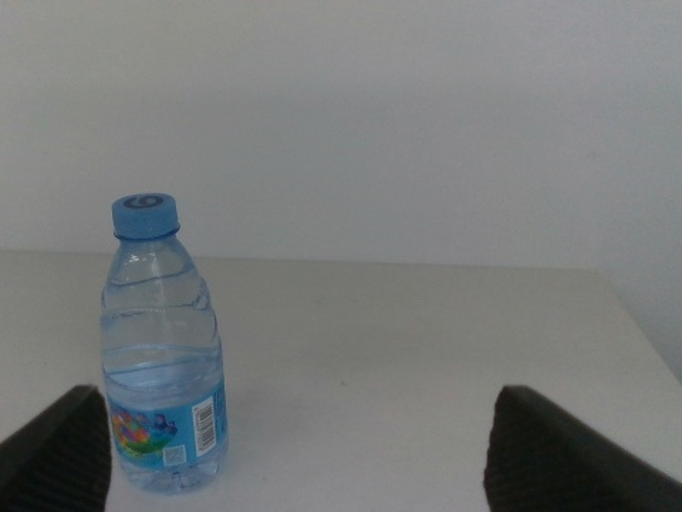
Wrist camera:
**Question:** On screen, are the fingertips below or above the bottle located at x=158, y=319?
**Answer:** Below

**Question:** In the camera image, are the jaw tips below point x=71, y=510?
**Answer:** No

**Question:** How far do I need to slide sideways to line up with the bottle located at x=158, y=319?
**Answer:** Left by 6 centimeters

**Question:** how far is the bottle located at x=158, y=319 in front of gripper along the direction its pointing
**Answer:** 19 centimeters

